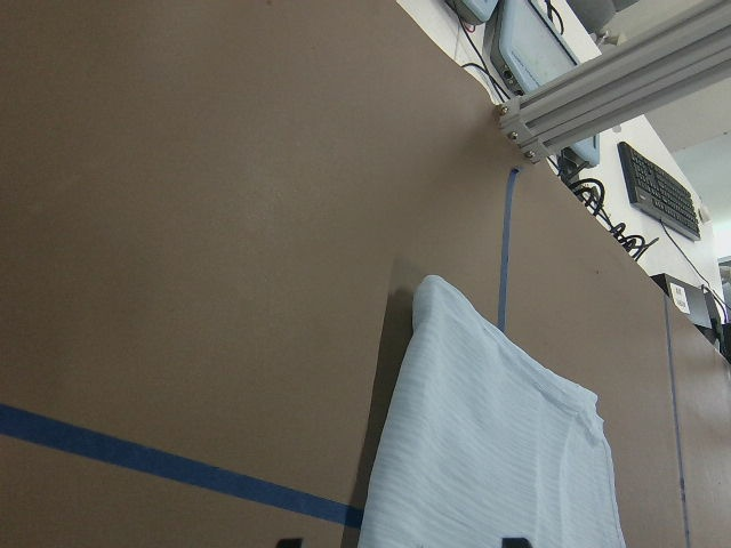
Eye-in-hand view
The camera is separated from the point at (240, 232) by 28.7 cm.
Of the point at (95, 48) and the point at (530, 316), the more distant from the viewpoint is the point at (530, 316).
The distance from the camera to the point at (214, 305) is 26.5 cm.
